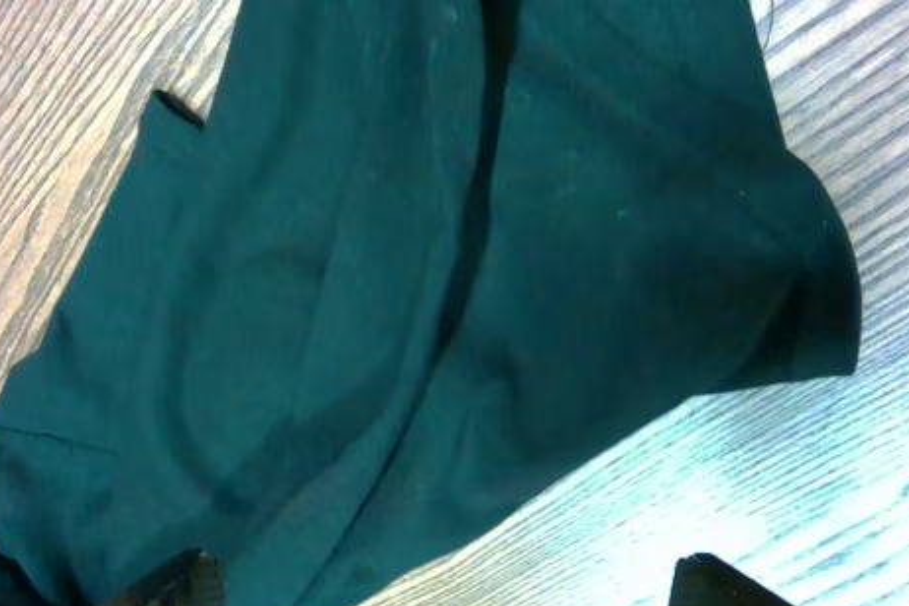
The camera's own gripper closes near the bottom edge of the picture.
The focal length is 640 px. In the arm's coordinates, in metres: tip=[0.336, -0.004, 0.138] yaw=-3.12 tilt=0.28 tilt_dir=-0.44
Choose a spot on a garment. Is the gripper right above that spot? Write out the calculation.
Garment: at (483, 239)
Going straight down, the gripper lands at: (549, 334)
Offset right in the image ≈ -0.025 m
Offset up in the image ≈ 0.033 m
Image right, in the arm's axes = (cos(yaw), sin(yaw)) = (cos(-3.12), sin(-3.12)) = (-1.000, -0.022)
Image up, in the arm's axes = (-sin(yaw), cos(yaw)) = (0.022, -1.000)
Move = offset right × image right + offset up × image up = -0.025 × (-1.000, -0.022) + 0.033 × (0.022, -1.000) = (0.026, -0.032) m
Goal = tip + move = (0.336, -0.004) + (0.026, -0.032) = (0.362, -0.036) m
Length of the move = √(0.026² + (-0.032)²) = 0.041 m
Lined up (within 0.02 m)? 0.041 ≥ 0.02, so no
